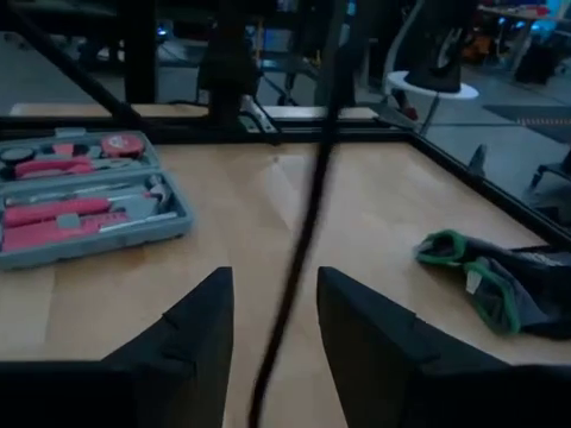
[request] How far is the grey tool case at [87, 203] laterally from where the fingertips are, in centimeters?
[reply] 18.3 left
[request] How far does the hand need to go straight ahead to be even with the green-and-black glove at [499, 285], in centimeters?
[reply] 22.4
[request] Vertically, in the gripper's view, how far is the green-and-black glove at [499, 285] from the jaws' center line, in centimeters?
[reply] 13.6 down
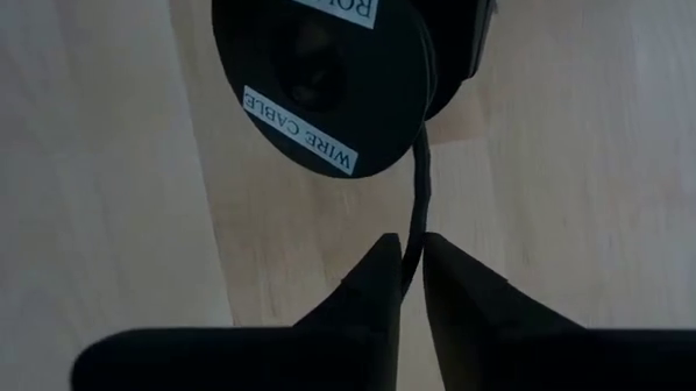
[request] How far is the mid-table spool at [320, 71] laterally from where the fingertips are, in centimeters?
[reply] 2.4 left
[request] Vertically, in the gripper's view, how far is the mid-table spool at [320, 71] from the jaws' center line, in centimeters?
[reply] 4.9 up
